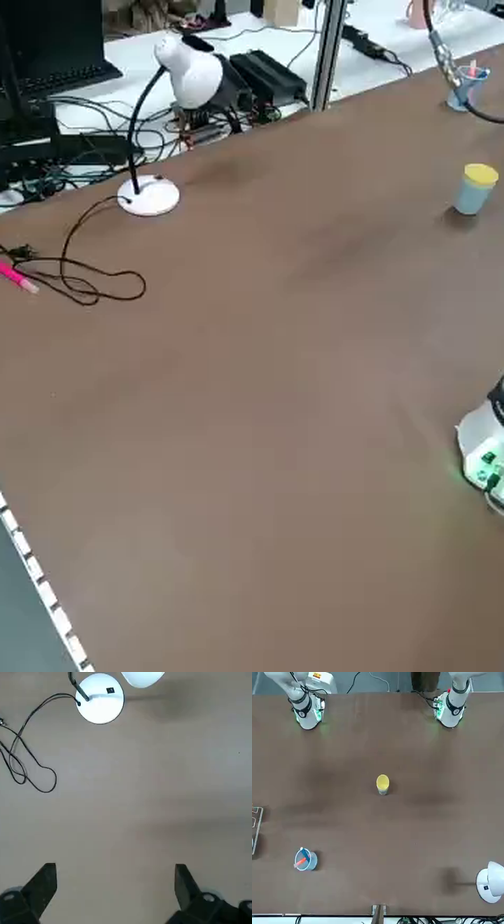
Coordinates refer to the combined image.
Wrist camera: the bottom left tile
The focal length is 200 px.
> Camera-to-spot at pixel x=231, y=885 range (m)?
0.629
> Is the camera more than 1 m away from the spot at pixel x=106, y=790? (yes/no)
No.
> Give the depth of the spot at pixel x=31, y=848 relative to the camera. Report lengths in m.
0.646
